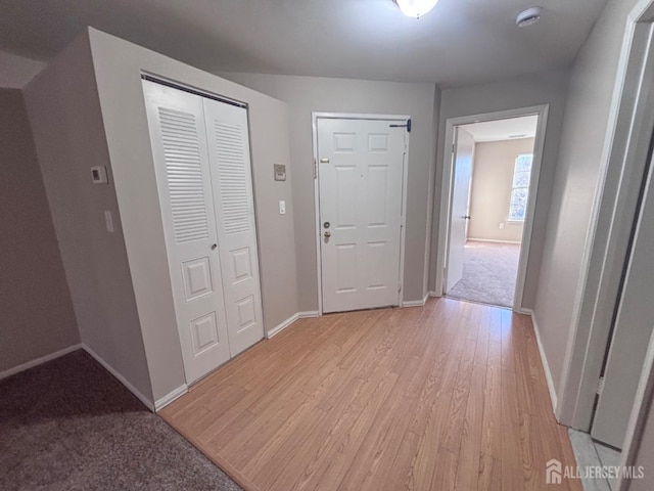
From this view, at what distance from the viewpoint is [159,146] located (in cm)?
156

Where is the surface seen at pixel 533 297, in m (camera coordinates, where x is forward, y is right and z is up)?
(2.75, 2.18, -0.54)

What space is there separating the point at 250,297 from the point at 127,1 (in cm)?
202

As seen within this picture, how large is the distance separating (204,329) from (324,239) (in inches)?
53.7

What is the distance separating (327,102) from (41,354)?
329 cm

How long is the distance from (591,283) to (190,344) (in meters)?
2.40

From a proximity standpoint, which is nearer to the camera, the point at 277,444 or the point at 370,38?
the point at 277,444

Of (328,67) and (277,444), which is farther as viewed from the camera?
(328,67)

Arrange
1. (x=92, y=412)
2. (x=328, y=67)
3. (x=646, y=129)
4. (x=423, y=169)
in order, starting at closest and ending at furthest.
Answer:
(x=646, y=129) → (x=92, y=412) → (x=328, y=67) → (x=423, y=169)

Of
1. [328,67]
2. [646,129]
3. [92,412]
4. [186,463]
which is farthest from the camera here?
[328,67]

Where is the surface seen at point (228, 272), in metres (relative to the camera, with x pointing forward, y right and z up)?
(2.05, -0.77, -0.21)

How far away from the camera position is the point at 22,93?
1.93 metres

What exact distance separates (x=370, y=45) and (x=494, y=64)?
1177 millimetres

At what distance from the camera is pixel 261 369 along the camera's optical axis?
2.05 metres

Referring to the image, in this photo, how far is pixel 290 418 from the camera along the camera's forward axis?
160 centimetres

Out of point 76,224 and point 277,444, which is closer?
point 277,444

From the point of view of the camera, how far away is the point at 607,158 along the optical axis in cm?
122

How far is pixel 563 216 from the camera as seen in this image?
6.39 feet

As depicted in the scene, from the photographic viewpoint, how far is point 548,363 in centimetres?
190

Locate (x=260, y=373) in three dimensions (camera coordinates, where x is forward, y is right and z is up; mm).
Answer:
(2002, -513, -983)

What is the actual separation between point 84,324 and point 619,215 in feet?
12.1

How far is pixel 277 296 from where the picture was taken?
8.25ft

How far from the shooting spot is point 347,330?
257cm
